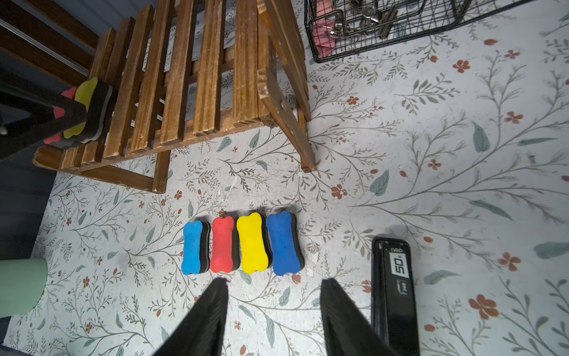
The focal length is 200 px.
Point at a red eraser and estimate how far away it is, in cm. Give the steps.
Position in the image: (226, 260)
Edges: (212, 244), (239, 244)
Size in the image = 239 − 212 = 27 px
True size ≈ 3.9 cm
Depth = focal length × true size ÷ size in the image = 200 × 3.9 ÷ 27 = 28.9 cm
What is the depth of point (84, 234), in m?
0.439
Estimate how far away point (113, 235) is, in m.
0.403
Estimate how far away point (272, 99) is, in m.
0.142
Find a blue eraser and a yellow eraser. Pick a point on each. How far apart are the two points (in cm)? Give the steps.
Blue eraser: at (287, 257), depth ≈ 24.4 cm
Yellow eraser: at (255, 260), depth ≈ 26.0 cm
Difference in the image plane ≈ 4.1 cm
Depth difference = 26.0 − 24.4 = 1.6 cm
Total distance = √(difference in the image plane² + depth difference²) = √(4.1² + 1.6²) = 4.4 cm
